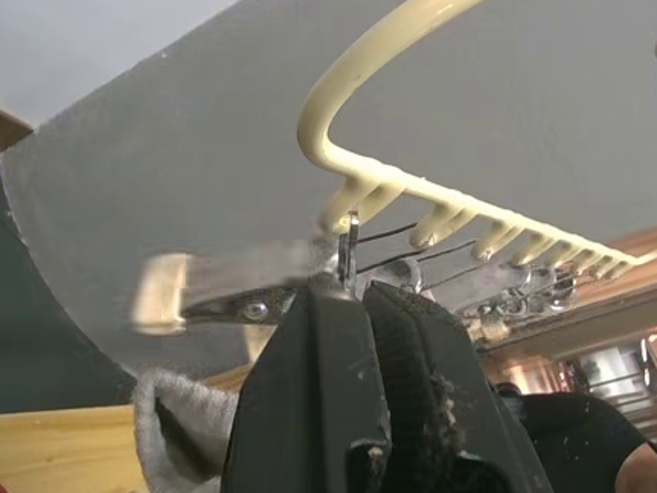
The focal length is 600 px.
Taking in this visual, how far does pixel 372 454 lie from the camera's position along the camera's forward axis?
63mm

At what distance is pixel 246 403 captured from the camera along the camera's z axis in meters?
0.07

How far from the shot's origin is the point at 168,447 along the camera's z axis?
0.328 feet

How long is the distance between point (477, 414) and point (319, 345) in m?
0.02

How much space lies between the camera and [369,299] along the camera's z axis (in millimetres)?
90

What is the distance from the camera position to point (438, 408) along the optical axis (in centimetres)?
6.7

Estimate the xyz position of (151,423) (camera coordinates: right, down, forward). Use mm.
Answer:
(-31, 31, 101)

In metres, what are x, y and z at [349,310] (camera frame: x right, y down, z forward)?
(0.003, 0.008, 0.078)

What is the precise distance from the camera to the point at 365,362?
0.233 ft

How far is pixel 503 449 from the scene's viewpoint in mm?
64

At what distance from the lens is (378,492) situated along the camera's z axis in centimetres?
6.7

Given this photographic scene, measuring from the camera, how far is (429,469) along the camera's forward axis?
6.4 centimetres

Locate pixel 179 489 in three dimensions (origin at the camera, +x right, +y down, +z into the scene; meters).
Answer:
(-0.025, 0.041, 0.100)
